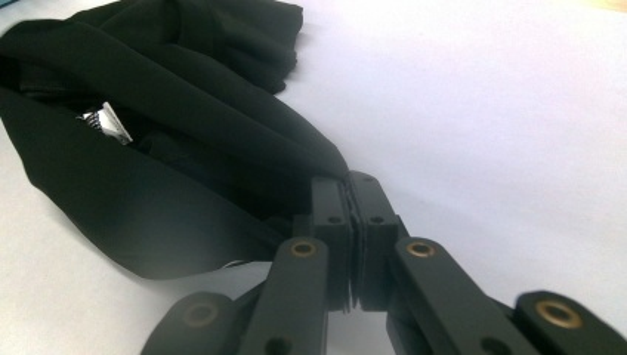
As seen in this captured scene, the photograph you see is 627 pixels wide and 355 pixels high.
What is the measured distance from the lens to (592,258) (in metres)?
0.138

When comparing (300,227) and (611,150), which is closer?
(300,227)

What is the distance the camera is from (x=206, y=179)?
0.142m

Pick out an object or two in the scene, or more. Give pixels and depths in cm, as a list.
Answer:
- small white label (107, 122): 16.4 cm

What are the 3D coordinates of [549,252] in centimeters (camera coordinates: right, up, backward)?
(10.4, -3.3, -14.1)

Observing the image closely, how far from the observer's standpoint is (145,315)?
0.451 ft

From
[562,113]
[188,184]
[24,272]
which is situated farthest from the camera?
[562,113]

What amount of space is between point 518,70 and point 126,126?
242mm

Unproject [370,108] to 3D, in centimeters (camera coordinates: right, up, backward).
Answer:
(3.6, 4.3, -20.2)

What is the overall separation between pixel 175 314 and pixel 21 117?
174 mm

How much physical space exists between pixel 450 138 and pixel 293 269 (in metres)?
0.151

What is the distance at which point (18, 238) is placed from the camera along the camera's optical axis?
16.4cm

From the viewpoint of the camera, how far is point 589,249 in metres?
0.140

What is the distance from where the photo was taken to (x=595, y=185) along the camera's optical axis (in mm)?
158

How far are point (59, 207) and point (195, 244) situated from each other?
84mm

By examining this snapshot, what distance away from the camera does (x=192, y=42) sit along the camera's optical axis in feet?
0.636

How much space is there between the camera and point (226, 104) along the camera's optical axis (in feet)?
0.459

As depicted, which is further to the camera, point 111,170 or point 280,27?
point 280,27
